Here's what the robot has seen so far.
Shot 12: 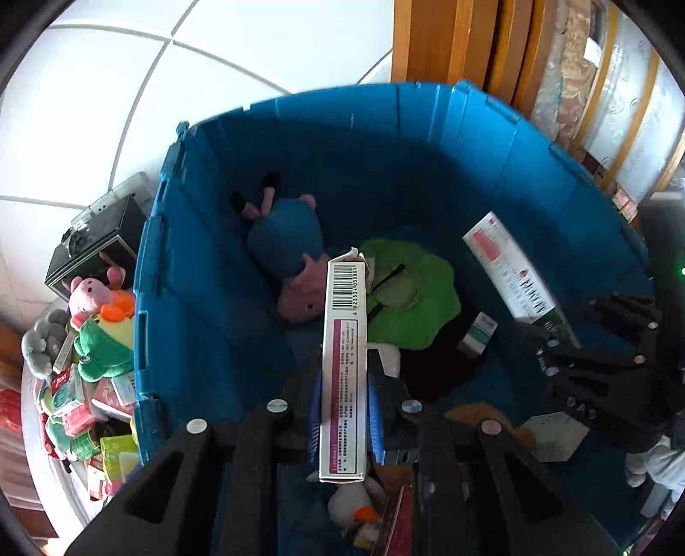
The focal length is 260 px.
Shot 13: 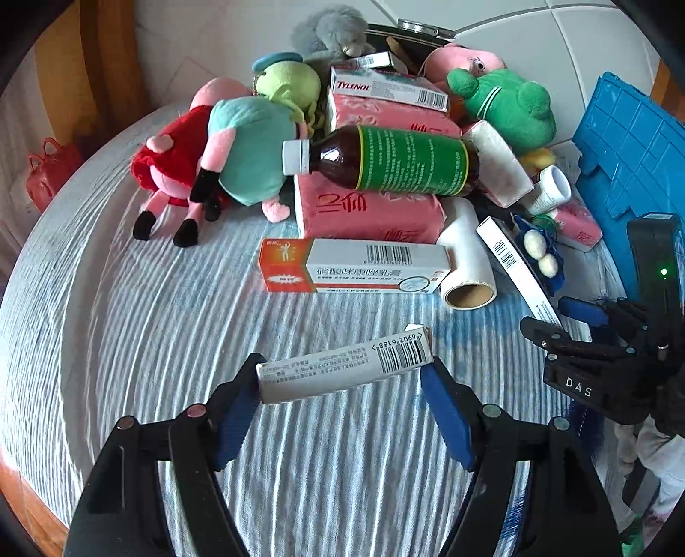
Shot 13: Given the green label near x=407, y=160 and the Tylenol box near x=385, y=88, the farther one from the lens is the Tylenol box.
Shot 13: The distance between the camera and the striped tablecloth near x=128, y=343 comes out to 15.3 centimeters.
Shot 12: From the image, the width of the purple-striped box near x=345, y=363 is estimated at 2.0 centimeters.
